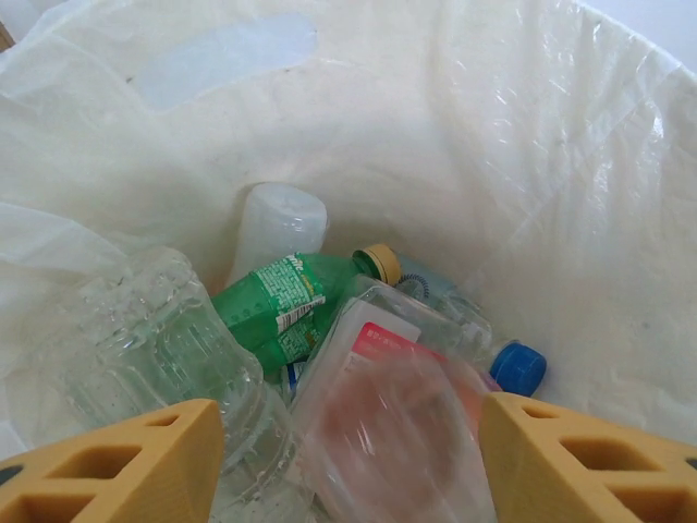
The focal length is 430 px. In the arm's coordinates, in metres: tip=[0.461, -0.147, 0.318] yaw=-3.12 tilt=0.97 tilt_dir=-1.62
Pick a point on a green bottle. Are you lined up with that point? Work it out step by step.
Green bottle: at (278, 305)
Going straight down, the gripper lands at: (321, 455)
Offset right in the picture ≈ -0.025 m
Offset up in the picture ≈ 0.073 m
Picture right, in the arm's axes = (cos(yaw), sin(yaw)) = (cos(-3.12), sin(-3.12)) = (-1.000, -0.022)
Picture up, in the arm's axes = (-sin(yaw), cos(yaw)) = (0.022, -1.000)
Move = offset right × picture right + offset up × picture up = -0.025 × (-1.000, -0.022) + 0.073 × (0.022, -1.000) = (0.027, -0.072) m
Goal = tip + move = (0.461, -0.147) + (0.027, -0.072) = (0.488, -0.219) m
Length of the move = √(0.027² + (-0.072)²) = 0.077 m
Lined up (within 0.02 m)? 0.077 ≥ 0.02, so no
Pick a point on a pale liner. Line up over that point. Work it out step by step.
Pale liner: at (490, 163)
Going straight down, the gripper lands at: (321, 455)
Offset right in the picture ≈ 0.087 m
Offset up in the picture ≈ 0.143 m
Picture right, in the arm's axes = (cos(yaw), sin(yaw)) = (cos(-3.12), sin(-3.12)) = (-1.000, -0.022)
Picture up, in the arm's axes = (-sin(yaw), cos(yaw)) = (0.022, -1.000)
Move = offset right × picture right + offset up × picture up = 0.087 × (-1.000, -0.022) + 0.143 × (0.022, -1.000) = (-0.084, -0.145) m
Goal = tip + move = (0.461, -0.147) + (-0.084, -0.145) = (0.377, -0.292) m
Length of the move = √((-0.084)² + (-0.145)²) = 0.168 m
Lined up already (within 0.02 m)? 0.168 ≥ 0.02, so no
